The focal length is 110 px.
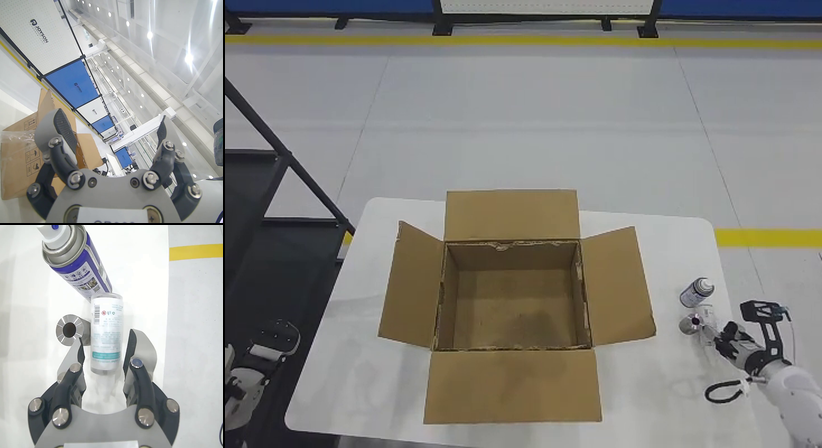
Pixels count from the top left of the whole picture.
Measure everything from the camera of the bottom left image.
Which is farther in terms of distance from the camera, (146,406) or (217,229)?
(217,229)

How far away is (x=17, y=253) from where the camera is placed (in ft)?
0.773

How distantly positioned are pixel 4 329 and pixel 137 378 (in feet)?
0.968

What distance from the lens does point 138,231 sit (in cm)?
17.4

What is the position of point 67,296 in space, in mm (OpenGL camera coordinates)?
(-79, 68, -199)

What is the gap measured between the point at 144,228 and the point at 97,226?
0.275 feet

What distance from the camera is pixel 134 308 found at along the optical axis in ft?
0.557

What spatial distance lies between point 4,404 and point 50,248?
0.306 meters

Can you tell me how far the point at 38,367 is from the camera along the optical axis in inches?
8.11

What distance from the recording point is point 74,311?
193 millimetres

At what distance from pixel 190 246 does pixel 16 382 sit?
1093mm

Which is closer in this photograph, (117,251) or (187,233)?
(117,251)

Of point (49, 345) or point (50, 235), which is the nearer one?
point (50, 235)

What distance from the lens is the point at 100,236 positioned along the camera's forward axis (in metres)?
0.190

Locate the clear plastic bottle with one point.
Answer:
[107, 327]

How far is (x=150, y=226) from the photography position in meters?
0.170

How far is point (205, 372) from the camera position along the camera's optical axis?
2.070 feet

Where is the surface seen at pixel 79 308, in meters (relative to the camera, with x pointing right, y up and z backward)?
(-0.055, 0.045, -0.192)
